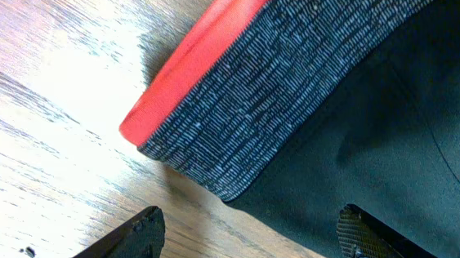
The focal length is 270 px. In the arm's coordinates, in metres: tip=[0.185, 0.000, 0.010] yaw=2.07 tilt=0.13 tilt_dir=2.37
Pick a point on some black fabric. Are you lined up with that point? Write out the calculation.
Black fabric: at (291, 35)
Where the gripper would land: (248, 205)
Offset right in the image ≈ 0.013 m
Offset up in the image ≈ 0.063 m
Image right, in the arm's axes = (cos(yaw), sin(yaw)) = (cos(2.07), sin(2.07)) = (-0.479, 0.878)
Image up, in the arm's axes = (-sin(yaw), cos(yaw)) = (-0.878, -0.479)
Move = offset right · image right + offset up · image up = 0.013 · (-0.479, 0.878) + 0.063 · (-0.878, -0.479) = (-0.062, -0.019) m
New position = tip + move = (0.185, 0.000) + (-0.062, -0.019) = (0.123, -0.019) m
Distance to move = √((-0.062)² + (-0.019)²) = 0.065 m
Lined up (within 0.02 m)? 0.065 ≥ 0.02, so no
